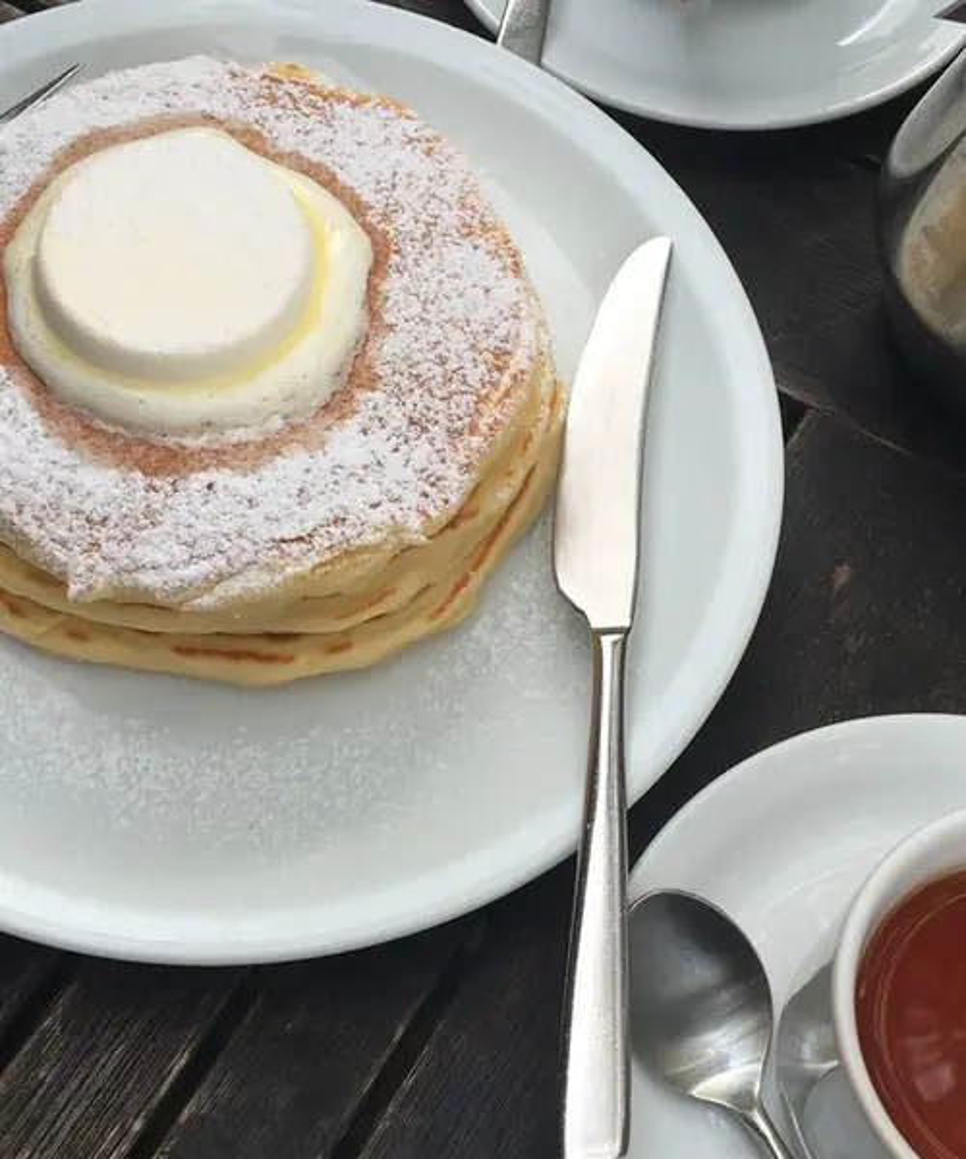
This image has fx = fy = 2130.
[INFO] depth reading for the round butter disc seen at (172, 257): 19 in.
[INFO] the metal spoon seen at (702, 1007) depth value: 18 in.
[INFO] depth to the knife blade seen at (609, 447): 21 in.
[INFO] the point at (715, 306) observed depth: 22 in.
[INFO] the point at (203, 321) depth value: 19 in.
